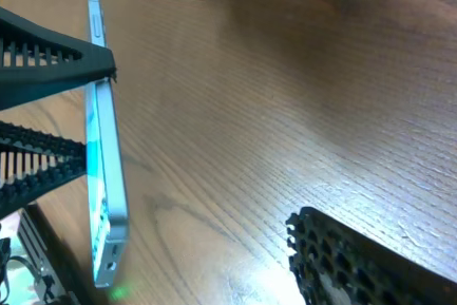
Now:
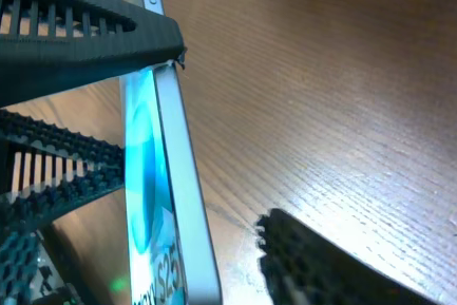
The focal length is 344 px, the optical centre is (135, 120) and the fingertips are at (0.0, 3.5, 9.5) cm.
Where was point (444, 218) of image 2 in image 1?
[394, 222]
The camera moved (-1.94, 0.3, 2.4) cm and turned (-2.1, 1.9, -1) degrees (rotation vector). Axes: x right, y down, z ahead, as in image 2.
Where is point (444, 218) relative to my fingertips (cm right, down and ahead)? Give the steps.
Same point in image 1: (394, 222)
Lens distortion: small
Corrected for the turn = (394, 222) rotated by (2.1, -1.9, 1) degrees = (372, 210)
Parallax in x = 372 - 444 = -72 px
Pixels from centre = 372 - 135 = 237 px
Depth = (focal length * move right - pixels from centre * move ahead) / parallax = (344 * (-1.94) - 237 * 2.4) / (-72) = (-667.36 - 568.8) / (-72) = -1236.16 / (-72) = 17.2 cm
Right of the camera ≈ 15.7 cm
Down from the camera ≈ 5.0 cm
Offset = (right, down, depth) - fingertips = (15.7, 5.0, 17.2) - (0.0, 3.5, 9.5) = (15.7, 1.5, 7.7) cm
Between the fingers? no
